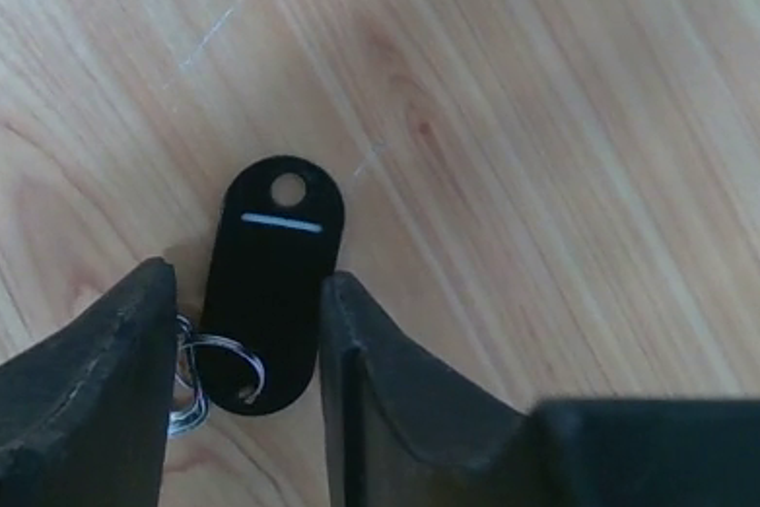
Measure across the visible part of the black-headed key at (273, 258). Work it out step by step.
True span ≈ 4.9 cm
Endpoints: (241, 415), (295, 158)
Apparent span = √((295 − 241)² + (415 − 158)²) = 263 px
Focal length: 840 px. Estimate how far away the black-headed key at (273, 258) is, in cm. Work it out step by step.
Distance = focal length × true span ÷ apparent span = 840 × 4.9 ÷ 263 = 15.7 cm
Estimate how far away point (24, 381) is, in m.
0.090
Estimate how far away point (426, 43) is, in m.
0.145
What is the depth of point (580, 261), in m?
0.155
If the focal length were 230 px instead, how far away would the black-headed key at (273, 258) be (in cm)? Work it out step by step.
Distance = focal length × true span ÷ apparent span = 230 × 4.9 ÷ 263 = 4.3 cm
